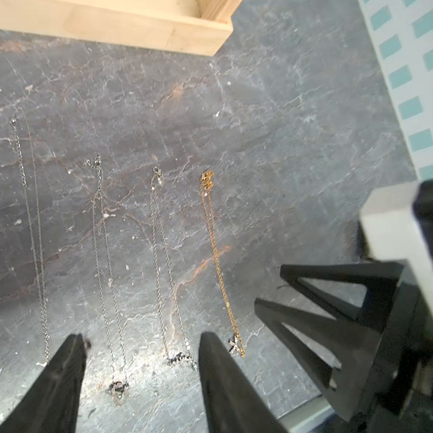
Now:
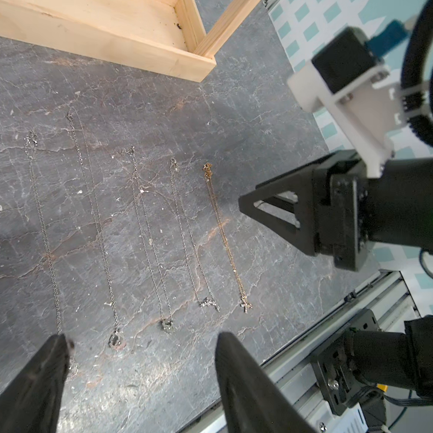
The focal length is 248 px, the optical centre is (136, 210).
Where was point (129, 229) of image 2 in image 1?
[81, 267]
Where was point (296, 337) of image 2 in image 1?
[306, 401]
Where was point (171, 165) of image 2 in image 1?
[153, 177]
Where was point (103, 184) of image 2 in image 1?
[52, 209]
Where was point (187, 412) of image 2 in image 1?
out of view
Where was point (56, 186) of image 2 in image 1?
out of view
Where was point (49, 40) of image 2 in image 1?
out of view
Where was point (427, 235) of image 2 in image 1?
moved
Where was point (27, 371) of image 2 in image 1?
on the gripper
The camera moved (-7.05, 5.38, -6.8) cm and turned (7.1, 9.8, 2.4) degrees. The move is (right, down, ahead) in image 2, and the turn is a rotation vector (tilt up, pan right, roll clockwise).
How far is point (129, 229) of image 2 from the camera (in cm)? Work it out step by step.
Same point in image 1: (81, 267)
Lens distortion: small
Without the rotation = (81, 267) rotated by (-7.1, -9.8, -2.4) degrees = (34, 308)
Shift in x = 34 - 129 = -95 px
Pixels from centre = 34 - 136 = -102 px
Depth = (focal length × move right - pixels from centre × move ahead) / shift = (248 × (-7.05) - (-102) × (-6.8)) / (-95) = (-1748.4 - 693.6) / (-95) = -2442 / (-95) = 25.7 cm
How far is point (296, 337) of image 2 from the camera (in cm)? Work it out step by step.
Same point in image 1: (306, 401)
Lens distortion: small, but non-square pixels can throw off triangulation
Estimated depth ≈ 32.8 cm
